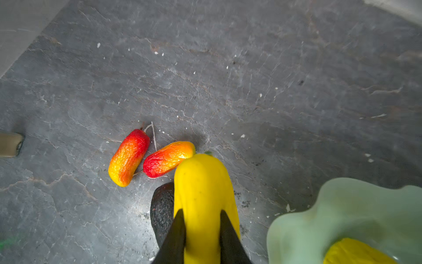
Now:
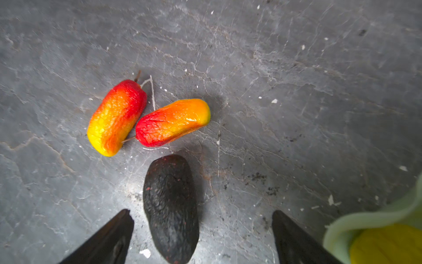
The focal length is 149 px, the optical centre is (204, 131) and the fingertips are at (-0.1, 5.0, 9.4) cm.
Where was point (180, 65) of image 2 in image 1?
[173, 112]
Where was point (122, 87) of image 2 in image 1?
[132, 136]
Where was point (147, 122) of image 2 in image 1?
[151, 161]
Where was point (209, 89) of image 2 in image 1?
[195, 129]
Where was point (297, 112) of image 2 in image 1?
[260, 143]
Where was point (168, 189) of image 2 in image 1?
[167, 209]
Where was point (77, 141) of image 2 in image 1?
[98, 175]
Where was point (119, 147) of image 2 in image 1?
[131, 178]
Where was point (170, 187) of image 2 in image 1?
[169, 207]
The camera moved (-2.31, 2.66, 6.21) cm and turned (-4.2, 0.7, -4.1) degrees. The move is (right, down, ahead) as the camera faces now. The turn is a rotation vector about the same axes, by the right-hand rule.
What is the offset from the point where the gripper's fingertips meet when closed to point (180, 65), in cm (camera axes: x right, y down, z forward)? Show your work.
In image 1: (173, 112)
Lens distortion: small
With the camera's turn undone = (173, 112) rotated by (4.2, -0.7, 4.1) degrees = (173, 98)
Parallax in y = 98 − 65 = 33 px
Pixels from centre = 98 − 131 = -33 px
Depth = (focal length × move down − pixels from centre × move ahead) ÷ parallax = (149 × 2.66 − (-33) × 6.21) ÷ 33 = (396.34 − (-204.93)) ÷ 33 = 601.27 ÷ 33 = 18.2 cm
Right of the camera ≈ -2.9 cm
Down from the camera ≈ -7.6 cm
From the fingertips = (right, down, depth) − fingertips = (-2.9, -7.6, 18.2) − (-0.1, 5.0, 9.4) = (-2.8, -12.6, 8.8) cm
Would closing now pinch that exact spot? no
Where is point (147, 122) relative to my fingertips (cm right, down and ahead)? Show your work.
In image 1: (151, 161)
Lens distortion: small, but non-square pixels can throw off triangulation
Estimated depth ≈ 14.6 cm
Right of the camera = (x − centre x) × depth ÷ focal length = (147 − 204) × 14.6 ÷ 149 = -5.6 cm
Down from the camera = (y − centre y) × depth ÷ focal length = (122 − 131) × 14.6 ÷ 149 = -0.9 cm
From the fingertips = (right, down, depth) − fingertips = (-5.6, -0.9, 14.6) − (-0.1, 5.0, 9.4) = (-5.5, -5.9, 5.2) cm
Would closing now pinch that exact spot? no
